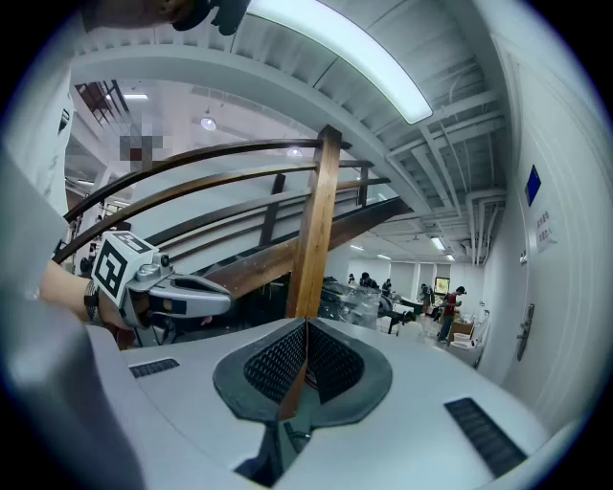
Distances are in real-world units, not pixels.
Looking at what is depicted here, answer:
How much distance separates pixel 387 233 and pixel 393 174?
2690 millimetres

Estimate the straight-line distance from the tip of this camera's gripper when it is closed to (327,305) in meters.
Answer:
1.298

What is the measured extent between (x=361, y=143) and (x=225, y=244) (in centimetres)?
202.0

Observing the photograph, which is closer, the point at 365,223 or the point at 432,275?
the point at 365,223

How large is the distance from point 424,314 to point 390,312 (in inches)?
171.75

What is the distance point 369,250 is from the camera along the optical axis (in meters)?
5.066

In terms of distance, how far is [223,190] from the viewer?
1842 millimetres

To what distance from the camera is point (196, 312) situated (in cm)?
14.0

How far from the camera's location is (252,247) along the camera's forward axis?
2061 mm

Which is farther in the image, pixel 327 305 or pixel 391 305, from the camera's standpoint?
pixel 391 305

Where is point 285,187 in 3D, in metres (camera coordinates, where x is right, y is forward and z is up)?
(-0.374, 2.313, 1.013)

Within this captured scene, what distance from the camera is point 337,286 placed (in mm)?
1400

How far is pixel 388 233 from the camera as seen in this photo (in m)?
3.718

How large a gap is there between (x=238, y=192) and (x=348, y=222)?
167.9 centimetres

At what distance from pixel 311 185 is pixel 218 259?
5.385 feet

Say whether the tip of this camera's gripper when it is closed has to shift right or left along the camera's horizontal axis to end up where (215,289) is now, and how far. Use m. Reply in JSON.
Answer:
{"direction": "left", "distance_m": 0.119}

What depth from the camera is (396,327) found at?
2422mm

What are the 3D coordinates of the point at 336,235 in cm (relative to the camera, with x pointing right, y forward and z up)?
(22.8, 113.9, 9.0)

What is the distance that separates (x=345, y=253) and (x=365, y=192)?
5.209 ft

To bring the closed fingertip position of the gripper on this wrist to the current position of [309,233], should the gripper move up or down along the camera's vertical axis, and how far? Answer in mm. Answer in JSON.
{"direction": "up", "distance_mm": 130}

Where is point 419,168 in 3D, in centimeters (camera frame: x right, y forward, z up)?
(141.1, 144.1, 99.9)

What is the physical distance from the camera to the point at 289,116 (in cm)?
93.0

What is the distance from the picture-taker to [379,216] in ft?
4.829

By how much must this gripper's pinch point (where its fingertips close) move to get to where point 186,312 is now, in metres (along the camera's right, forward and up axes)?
(-0.138, 0.027, -0.025)

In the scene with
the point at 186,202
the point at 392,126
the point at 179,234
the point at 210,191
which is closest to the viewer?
the point at 179,234

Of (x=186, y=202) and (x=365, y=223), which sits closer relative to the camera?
(x=365, y=223)

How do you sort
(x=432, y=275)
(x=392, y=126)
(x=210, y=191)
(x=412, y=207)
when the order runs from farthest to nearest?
1. (x=432, y=275)
2. (x=412, y=207)
3. (x=210, y=191)
4. (x=392, y=126)
